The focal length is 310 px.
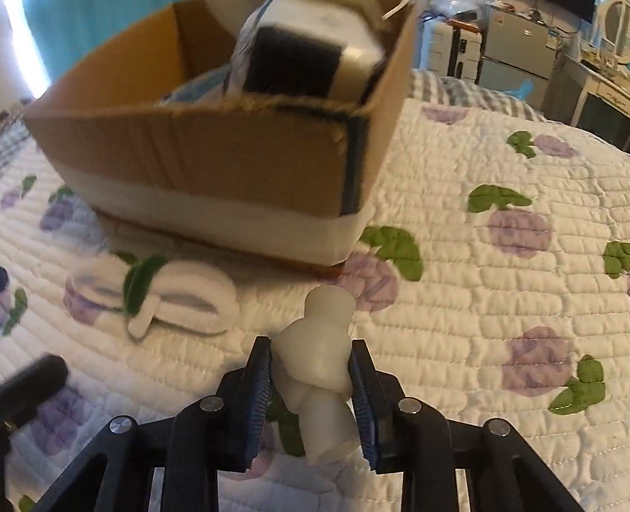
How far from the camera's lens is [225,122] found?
3.45 inches

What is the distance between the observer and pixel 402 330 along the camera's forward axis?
0.153 meters

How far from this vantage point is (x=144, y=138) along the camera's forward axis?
100 mm

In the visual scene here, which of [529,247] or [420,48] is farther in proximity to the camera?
[420,48]

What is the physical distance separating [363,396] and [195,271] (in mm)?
107

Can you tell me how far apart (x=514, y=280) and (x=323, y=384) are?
136 mm

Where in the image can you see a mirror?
(617, 29)

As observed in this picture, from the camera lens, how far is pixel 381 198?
20.7 cm

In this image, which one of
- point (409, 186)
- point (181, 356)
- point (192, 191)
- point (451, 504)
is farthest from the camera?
point (409, 186)

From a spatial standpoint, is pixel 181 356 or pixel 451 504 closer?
pixel 451 504

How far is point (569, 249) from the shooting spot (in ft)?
0.501

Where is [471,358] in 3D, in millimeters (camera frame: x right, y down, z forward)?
(82, 53, 139)

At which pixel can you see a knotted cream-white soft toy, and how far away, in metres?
(318, 356), 0.098 metres

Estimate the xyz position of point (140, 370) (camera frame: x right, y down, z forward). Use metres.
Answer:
(-0.096, 0.062, 0.139)

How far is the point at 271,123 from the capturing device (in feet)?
0.280

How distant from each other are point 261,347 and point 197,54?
0.290 metres

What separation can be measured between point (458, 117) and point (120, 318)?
32.9 cm

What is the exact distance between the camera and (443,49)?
1.157 meters

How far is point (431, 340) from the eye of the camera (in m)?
0.148
